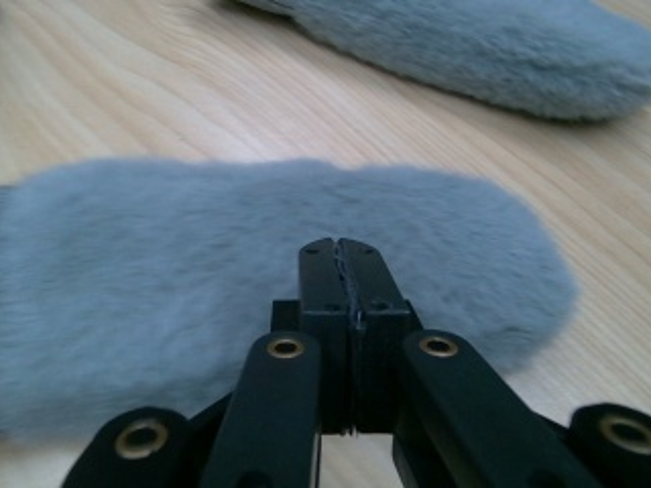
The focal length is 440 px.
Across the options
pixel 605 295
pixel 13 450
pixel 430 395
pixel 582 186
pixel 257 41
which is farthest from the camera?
pixel 257 41

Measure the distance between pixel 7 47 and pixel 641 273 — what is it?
11.61 inches

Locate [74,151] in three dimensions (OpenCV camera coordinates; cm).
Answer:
(-10.4, -3.8, 17.5)

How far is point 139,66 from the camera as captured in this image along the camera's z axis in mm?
205

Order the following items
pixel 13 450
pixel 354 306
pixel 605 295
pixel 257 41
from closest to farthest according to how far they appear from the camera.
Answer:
pixel 354 306 < pixel 13 450 < pixel 605 295 < pixel 257 41

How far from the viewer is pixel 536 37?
0.184 meters

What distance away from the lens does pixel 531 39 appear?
0.185 meters

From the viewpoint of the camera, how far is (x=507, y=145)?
0.661 feet

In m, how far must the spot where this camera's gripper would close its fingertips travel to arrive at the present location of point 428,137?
0.111

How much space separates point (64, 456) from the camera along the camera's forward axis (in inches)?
4.10

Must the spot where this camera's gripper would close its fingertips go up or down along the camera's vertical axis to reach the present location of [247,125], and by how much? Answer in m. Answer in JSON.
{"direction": "up", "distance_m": 0.059}

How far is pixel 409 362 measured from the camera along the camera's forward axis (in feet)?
0.218

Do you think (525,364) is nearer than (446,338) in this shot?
No

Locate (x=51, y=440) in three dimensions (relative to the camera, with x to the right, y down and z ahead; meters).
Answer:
(-0.068, 0.049, 0.106)

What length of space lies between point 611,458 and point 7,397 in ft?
0.433

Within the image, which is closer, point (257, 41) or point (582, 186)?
point (582, 186)

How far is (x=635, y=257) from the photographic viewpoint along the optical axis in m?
0.178

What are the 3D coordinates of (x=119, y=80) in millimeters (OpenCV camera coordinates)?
(-96, -76, 199)

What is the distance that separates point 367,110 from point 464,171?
52mm

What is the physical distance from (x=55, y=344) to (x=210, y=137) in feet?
0.370

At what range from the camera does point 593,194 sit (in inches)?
7.57

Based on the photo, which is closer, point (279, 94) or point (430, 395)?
point (430, 395)

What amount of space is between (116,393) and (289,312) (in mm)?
44

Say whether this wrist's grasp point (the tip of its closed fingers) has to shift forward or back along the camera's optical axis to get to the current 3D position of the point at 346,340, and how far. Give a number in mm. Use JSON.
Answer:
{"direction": "back", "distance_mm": 35}

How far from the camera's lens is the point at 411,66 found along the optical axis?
0.204 metres

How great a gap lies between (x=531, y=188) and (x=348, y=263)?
0.421ft

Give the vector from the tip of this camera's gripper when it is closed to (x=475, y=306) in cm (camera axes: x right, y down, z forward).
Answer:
(4.2, 1.2, 1.9)
